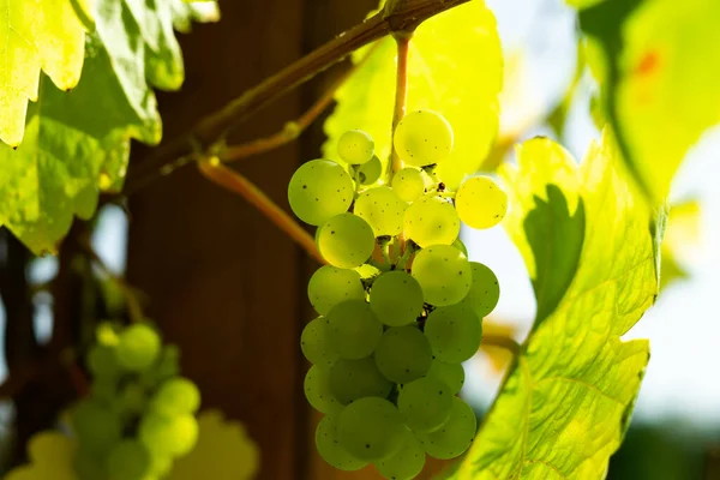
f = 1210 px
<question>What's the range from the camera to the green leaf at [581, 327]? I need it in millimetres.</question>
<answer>Somewhere near 257 mm.</answer>
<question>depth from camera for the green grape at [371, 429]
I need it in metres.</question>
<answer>It's roughly 0.226 m from the lens.</answer>
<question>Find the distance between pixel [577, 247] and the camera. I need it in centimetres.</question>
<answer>The depth is 27.3 cm.</answer>
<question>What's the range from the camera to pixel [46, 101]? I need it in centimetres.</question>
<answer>Roughly 27.3 cm.</answer>
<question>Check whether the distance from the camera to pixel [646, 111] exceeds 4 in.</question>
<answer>yep</answer>
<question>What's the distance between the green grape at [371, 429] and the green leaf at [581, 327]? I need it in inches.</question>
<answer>Roughly 2.3 in in a straight line.</answer>
